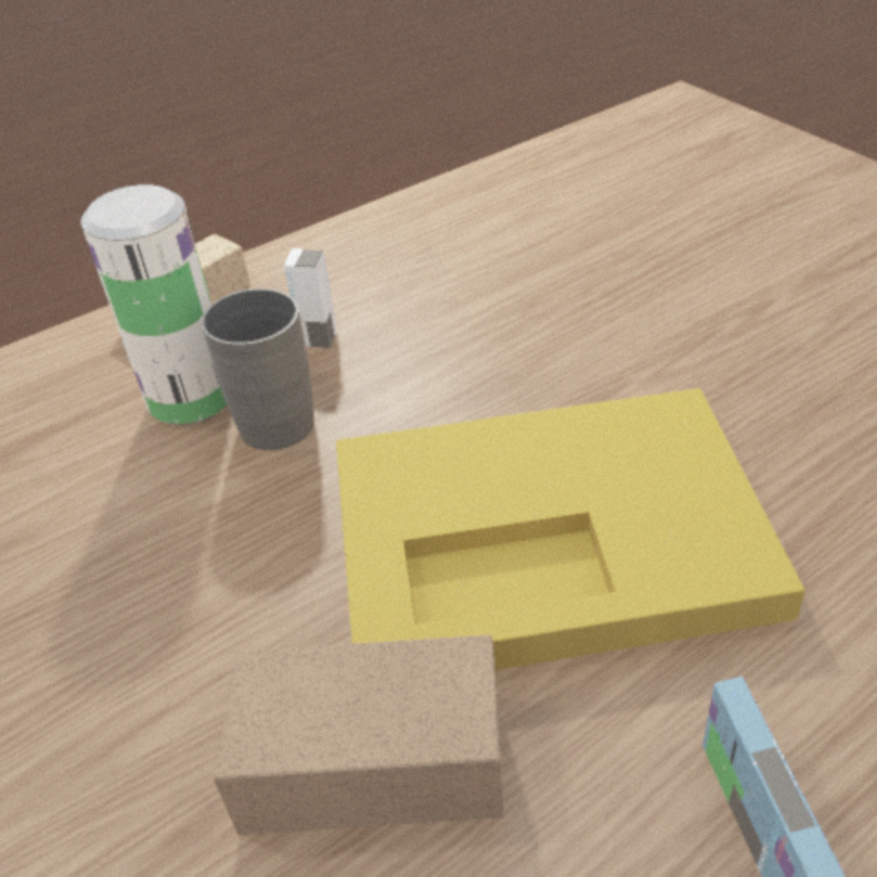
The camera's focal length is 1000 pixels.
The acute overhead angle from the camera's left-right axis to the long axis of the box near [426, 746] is 1 degree.
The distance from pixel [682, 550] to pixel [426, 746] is 7 inches.
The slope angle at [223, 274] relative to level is 90 degrees.
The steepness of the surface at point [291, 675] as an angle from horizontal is 0 degrees.
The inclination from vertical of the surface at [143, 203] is 90 degrees.
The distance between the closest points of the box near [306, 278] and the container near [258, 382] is 2 inches.
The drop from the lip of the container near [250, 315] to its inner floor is 3 inches.
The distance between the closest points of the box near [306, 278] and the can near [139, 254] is 2 inches.
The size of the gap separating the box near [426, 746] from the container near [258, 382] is 7 inches.
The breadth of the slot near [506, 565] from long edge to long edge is 2 inches.
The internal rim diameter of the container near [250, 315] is 2 inches.
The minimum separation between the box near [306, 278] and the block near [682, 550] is 5 inches.
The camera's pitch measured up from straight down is 48 degrees.
